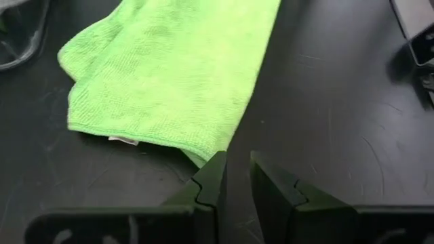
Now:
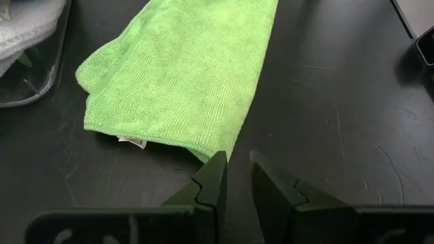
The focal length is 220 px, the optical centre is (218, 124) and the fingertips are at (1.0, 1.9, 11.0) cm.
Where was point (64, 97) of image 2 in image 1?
[47, 65]
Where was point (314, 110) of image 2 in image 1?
[307, 103]
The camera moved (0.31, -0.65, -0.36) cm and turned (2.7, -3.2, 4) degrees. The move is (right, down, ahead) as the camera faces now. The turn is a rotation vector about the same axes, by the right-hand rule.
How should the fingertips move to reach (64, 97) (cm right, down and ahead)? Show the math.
Match in image 1: (47, 65)
Lens distortion: small
Corrected for the turn = (47, 65) rotated by (-2.7, 3.2, -4) degrees = (64, 89)
Shift in y = 89 - 97 = -8 px, too small to triangulate
Depth by eye: about 19.2 cm
Right of the camera: about -13.7 cm
Down from the camera: about -2.3 cm
From the fingertips = (right, down, depth) - fingertips = (-13.7, -2.3, 19.2) - (1.0, 1.9, 11.0) = (-14.7, -4.2, 8.2) cm
Between the fingers? no
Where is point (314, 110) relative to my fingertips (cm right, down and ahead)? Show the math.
Match in image 1: (307, 103)
Lens distortion: small
Corrected for the turn = (307, 103) rotated by (-2.7, 3.2, -4) degrees = (320, 106)
Shift in x = 320 - 314 = 6 px, too small to triangulate
Depth by eye: about 21.2 cm
Right of the camera = (x - centre x) * depth / focal length = (314 - 218) * 21.2 / 220 = 9.3 cm
Down from the camera = (y - centre y) * depth / focal length = (110 - 124) * 21.2 / 220 = -1.3 cm
From the fingertips = (right, down, depth) - fingertips = (9.3, -1.3, 21.2) - (1.0, 1.9, 11.0) = (8.3, -3.2, 10.2) cm
Between the fingers? no
